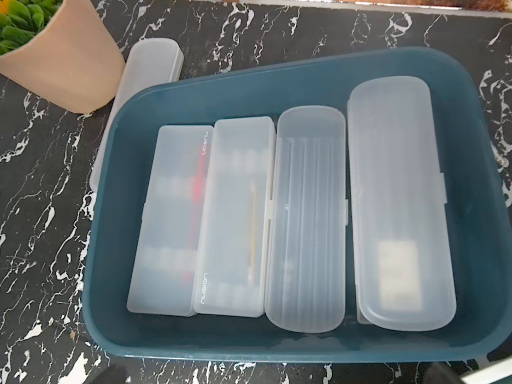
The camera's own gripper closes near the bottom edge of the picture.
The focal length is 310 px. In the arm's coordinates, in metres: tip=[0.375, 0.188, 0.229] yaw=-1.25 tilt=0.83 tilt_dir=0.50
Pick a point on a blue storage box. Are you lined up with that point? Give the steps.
Blue storage box: pixel (278, 348)
Spot straight below the gripper: (316, 346)
Offset right in the picture: about -0.029 m
Offset up in the picture: about -0.001 m
Picture right, in the arm's axes = (cos(yaw), sin(yaw)) = (cos(-1.25), sin(-1.25)) = (0.315, -0.949)
Picture up, in the arm's axes = (-sin(yaw), cos(yaw)) = (0.949, 0.315)
Move = offset right * picture right + offset up * picture up = -0.029 * (0.315, -0.949) + (-0.001) * (0.949, 0.315) = (-0.010, 0.027) m
Goal = tip + move = (0.375, 0.188) + (-0.010, 0.027) = (0.365, 0.215) m
Length of the move = sqrt((-0.010)^2 + 0.027^2) = 0.029 m
Lined up (within 0.02 m)? 0.029 >= 0.02, so no
